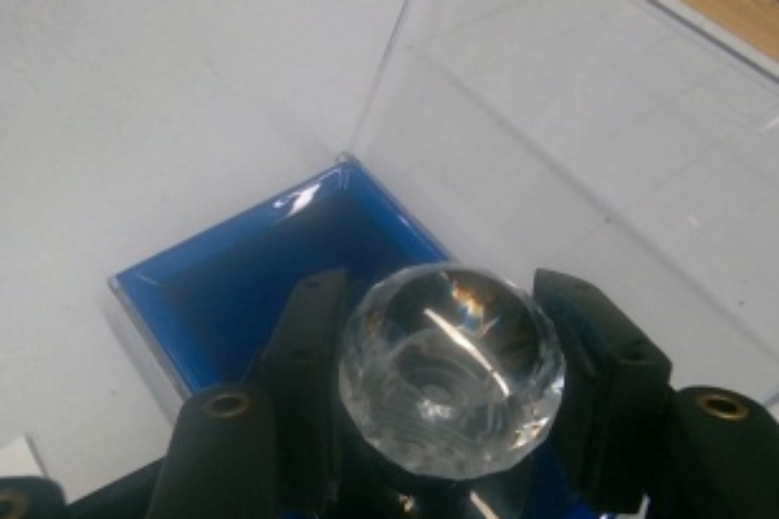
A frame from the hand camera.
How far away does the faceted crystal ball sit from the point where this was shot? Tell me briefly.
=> Close to 85 mm.
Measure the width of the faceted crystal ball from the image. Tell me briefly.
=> My estimate is 34 mm.
